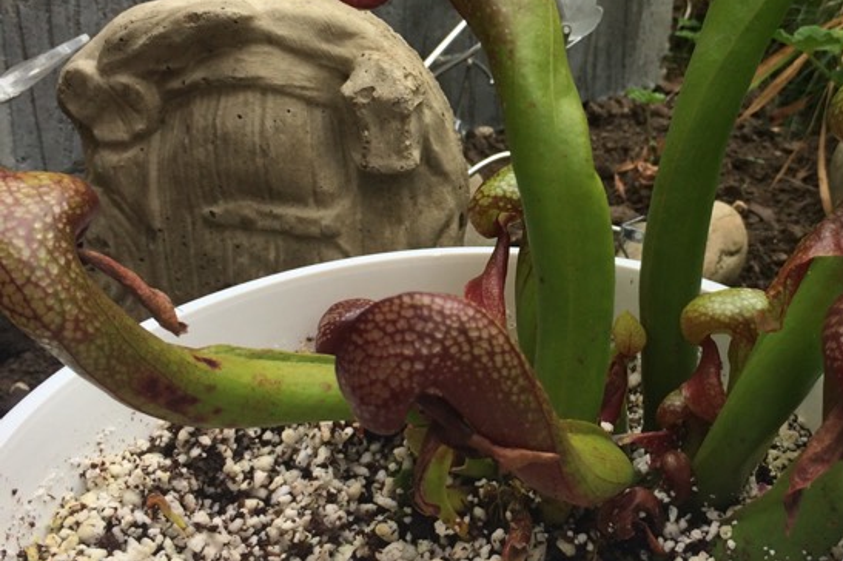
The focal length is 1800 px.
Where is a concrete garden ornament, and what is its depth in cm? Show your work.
Location: (270, 134)
Edges: (70, 116), (461, 156)
Size in pixels = sqrt((461 - 70)^2 + (156 - 116)^2) = 393 px
True size ≈ 18.7 cm
Distance = focal length * true size / size in pixels = 1800 * 18.7 / 393 = 85.6 cm
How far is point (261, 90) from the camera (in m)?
0.851
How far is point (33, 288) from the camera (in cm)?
55.0
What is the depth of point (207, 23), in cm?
83.9
